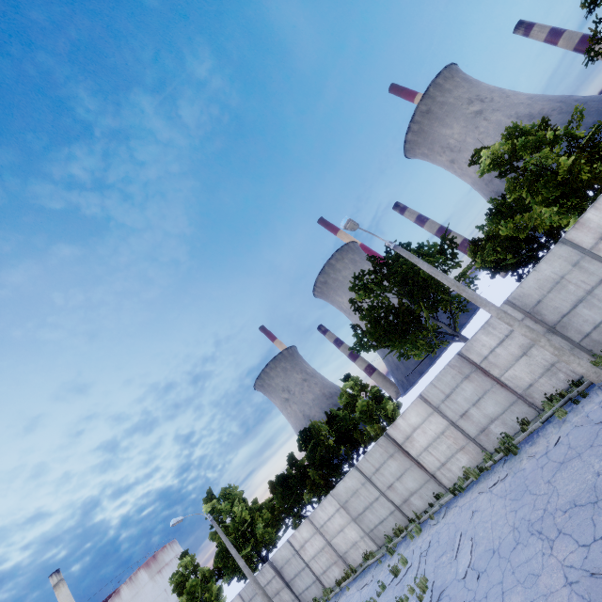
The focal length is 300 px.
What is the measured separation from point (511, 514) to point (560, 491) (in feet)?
6.07

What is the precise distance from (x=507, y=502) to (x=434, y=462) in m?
4.95

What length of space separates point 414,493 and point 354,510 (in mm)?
3998

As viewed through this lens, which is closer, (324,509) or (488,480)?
(488,480)

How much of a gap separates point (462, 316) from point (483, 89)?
5705cm

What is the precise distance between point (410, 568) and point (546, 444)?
7.31 meters

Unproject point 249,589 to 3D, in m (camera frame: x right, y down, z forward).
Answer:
(-3.93, 22.07, 23.05)

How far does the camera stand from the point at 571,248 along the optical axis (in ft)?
36.8

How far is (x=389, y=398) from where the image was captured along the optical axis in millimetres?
23000

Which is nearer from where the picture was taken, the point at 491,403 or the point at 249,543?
the point at 491,403

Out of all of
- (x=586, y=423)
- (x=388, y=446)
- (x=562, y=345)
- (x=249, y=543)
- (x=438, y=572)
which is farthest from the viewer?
(x=249, y=543)

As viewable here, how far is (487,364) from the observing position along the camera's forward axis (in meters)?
13.0

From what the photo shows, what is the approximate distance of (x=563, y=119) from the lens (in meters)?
64.1

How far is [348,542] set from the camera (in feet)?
58.4

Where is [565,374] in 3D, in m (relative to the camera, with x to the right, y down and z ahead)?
(10.27, 2.87, 11.68)

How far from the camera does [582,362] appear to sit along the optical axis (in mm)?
10273

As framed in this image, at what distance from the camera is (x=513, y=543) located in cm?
838

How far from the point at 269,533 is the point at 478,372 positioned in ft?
79.4

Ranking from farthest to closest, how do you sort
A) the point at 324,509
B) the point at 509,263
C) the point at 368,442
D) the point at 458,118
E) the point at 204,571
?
the point at 458,118 → the point at 204,571 → the point at 368,442 → the point at 324,509 → the point at 509,263

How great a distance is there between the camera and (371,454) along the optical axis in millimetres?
16266

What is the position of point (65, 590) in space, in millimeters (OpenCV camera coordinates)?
(-37037, 45464, 47312)

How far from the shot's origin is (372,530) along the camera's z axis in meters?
16.8

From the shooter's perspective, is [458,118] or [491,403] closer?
[491,403]
